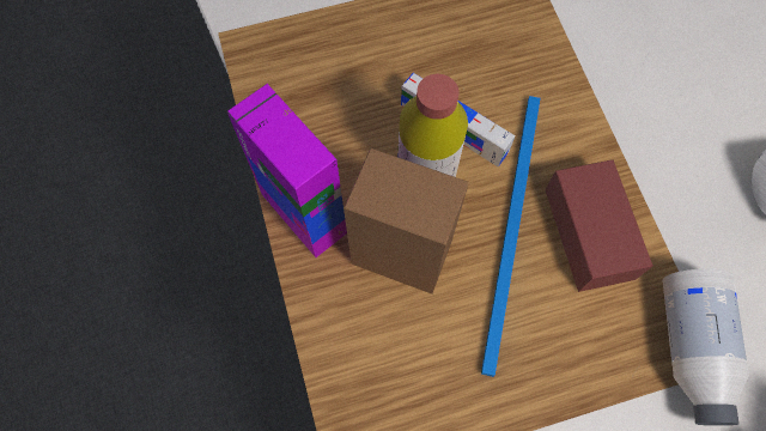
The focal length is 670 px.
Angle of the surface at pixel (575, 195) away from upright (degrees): 90
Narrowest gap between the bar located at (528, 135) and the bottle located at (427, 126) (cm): 5.2
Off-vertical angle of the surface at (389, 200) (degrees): 90
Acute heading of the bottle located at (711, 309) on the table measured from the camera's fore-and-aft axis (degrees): 2
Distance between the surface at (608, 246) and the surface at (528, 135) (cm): 13.1
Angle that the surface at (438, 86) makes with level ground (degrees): 0
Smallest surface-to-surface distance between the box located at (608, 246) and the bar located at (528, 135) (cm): 1.8
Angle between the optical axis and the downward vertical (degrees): 21
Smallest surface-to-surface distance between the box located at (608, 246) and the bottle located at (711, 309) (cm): 1.5
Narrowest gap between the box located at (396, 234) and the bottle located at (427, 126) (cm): 2.7
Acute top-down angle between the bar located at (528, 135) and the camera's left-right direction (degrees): 77
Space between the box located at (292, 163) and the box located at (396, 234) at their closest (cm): 1.4
